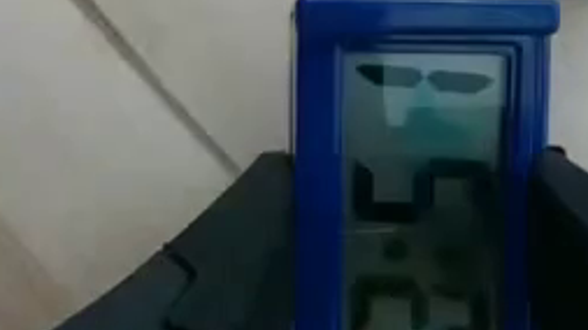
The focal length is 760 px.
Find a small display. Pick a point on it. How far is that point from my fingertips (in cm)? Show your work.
Where the fingertips would meet: pixel (424, 191), depth ≈ 10.9 cm
Small display: pixel (426, 96), depth ≈ 10.0 cm
Forward = object depth - fingertip depth = 10.0 - 10.9 = -0.9 cm
Right of the fingertips ≈ -0.1 cm
Down from the fingertips ≈ -1.4 cm
Straight-line distance = √(forward² + right² + down²) = √((-0.9)² + (-0.1)² + (-1.4)²) = 1.7 cm
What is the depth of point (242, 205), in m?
0.09
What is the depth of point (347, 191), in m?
0.10
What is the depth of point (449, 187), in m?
0.10
